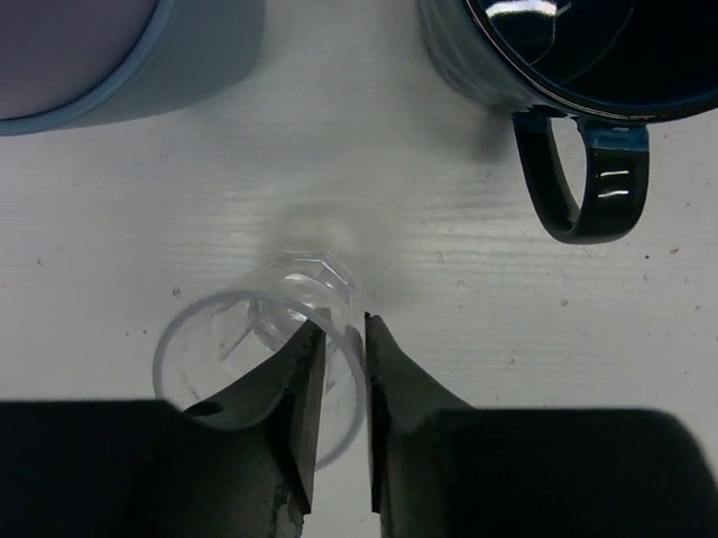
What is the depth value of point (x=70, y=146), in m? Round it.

0.18

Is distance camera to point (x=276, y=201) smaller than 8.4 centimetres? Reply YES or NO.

NO

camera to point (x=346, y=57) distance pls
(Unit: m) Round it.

0.17

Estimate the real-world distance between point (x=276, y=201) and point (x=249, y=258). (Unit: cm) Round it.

3

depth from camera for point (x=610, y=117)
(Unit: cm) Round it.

9

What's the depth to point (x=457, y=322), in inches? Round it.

8

